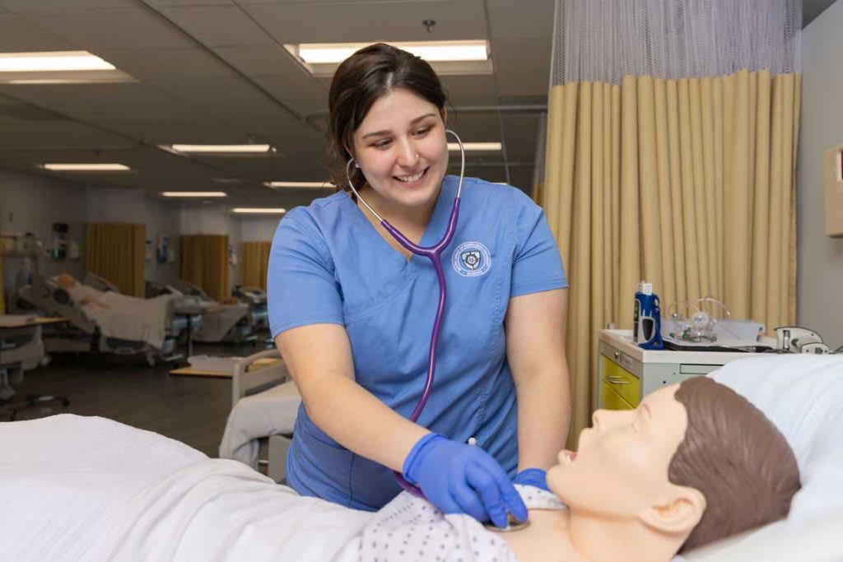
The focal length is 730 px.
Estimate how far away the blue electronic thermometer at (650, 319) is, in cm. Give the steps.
Opposite edges: (643, 281), (649, 349)
Real size ≈ 19.3 cm
Size in pixels = sqrt((649 - 643)^2 + (349 - 281)^2) = 68 px
Depth = focal length * real size / size in pixels = 730 * 19.3 / 68 = 207.2 cm
